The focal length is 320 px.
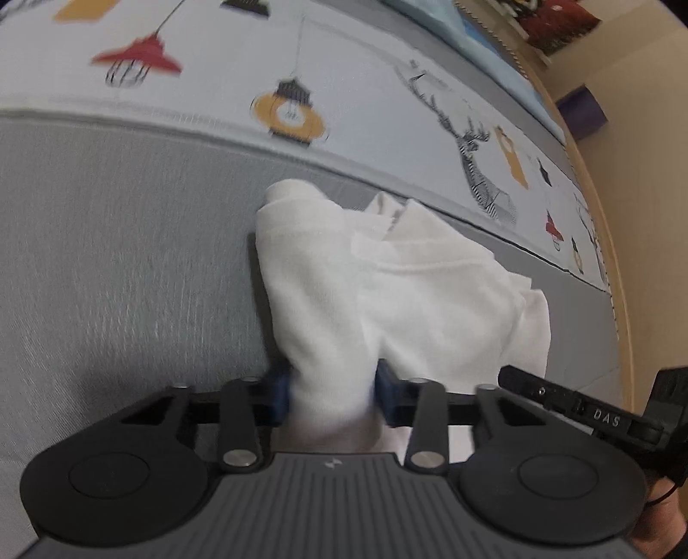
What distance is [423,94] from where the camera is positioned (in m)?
0.35

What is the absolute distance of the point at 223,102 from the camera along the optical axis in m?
0.20

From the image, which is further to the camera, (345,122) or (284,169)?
(345,122)

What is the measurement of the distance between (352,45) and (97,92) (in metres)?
0.30

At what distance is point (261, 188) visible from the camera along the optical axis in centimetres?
19.8

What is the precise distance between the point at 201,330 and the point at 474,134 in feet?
1.42

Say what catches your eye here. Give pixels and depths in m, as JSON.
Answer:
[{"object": "grey bed cover", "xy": [121, 258], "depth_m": 0.143}]

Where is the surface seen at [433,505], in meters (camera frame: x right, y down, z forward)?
(0.018, 0.039, 0.046)

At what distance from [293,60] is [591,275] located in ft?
2.33

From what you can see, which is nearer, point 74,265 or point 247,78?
point 74,265

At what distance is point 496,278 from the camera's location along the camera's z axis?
0.648ft

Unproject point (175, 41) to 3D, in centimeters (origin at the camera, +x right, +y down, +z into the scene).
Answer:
(-14.5, -22.1, 19.2)

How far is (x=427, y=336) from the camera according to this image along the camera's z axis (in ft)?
0.58

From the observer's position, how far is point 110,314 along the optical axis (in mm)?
133

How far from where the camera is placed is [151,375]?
13.7cm

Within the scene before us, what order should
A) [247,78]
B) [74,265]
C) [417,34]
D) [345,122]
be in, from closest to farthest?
1. [74,265]
2. [247,78]
3. [345,122]
4. [417,34]

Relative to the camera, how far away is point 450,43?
0.49 m
